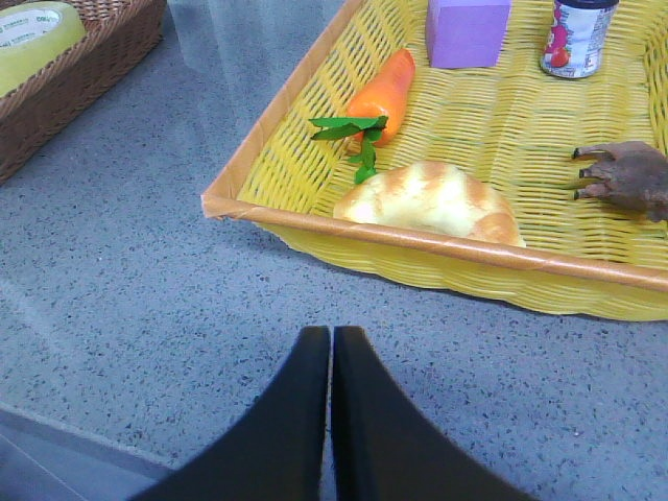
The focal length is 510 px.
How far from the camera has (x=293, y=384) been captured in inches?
3.37

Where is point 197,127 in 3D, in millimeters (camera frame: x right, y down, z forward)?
(-115, -96, 446)

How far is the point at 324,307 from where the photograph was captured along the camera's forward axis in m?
0.309

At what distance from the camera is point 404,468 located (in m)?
0.063

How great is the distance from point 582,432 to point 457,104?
0.900ft

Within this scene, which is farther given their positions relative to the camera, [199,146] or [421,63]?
[421,63]

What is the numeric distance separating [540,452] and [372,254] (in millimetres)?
123

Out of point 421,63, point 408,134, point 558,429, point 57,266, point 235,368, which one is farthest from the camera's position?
point 421,63

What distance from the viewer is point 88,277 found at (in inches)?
13.35

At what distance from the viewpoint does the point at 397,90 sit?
38.7 cm

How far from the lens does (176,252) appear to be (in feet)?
1.145

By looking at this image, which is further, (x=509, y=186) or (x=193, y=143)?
(x=193, y=143)

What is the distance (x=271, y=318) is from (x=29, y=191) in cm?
23.6

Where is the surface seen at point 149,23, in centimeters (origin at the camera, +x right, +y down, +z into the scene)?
(-17.9, -21.3, 51.5)

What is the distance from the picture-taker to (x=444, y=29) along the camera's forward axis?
0.434 metres

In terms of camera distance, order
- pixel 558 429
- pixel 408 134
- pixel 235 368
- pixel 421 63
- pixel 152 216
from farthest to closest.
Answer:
pixel 421 63
pixel 408 134
pixel 152 216
pixel 235 368
pixel 558 429

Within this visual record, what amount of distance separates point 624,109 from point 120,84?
448mm

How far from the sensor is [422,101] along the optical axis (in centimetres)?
43.6

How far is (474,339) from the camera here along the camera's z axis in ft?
0.938

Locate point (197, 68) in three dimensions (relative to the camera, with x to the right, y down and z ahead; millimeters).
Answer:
(-132, -169, 514)

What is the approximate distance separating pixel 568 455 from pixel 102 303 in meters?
0.273

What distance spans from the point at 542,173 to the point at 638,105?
0.118 meters

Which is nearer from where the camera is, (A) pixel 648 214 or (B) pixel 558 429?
(B) pixel 558 429
